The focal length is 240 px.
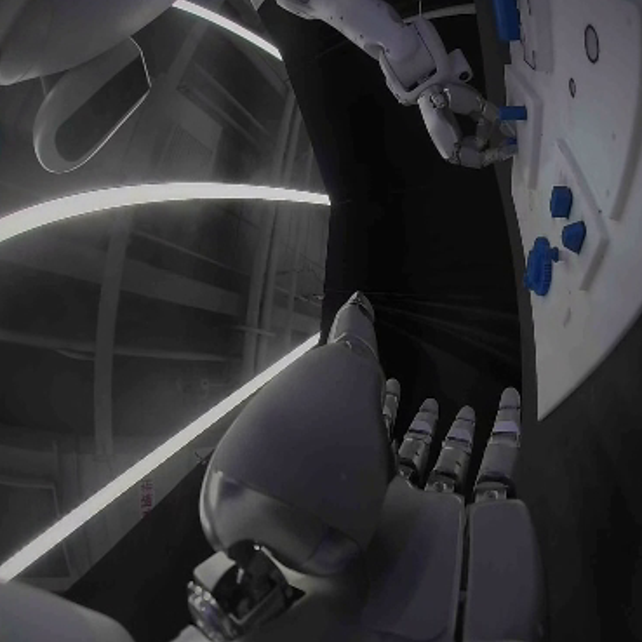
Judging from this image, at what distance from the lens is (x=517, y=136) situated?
20.8 cm

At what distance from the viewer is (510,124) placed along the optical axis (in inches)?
8.41

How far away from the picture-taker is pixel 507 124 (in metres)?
0.215

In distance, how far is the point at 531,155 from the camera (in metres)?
0.173
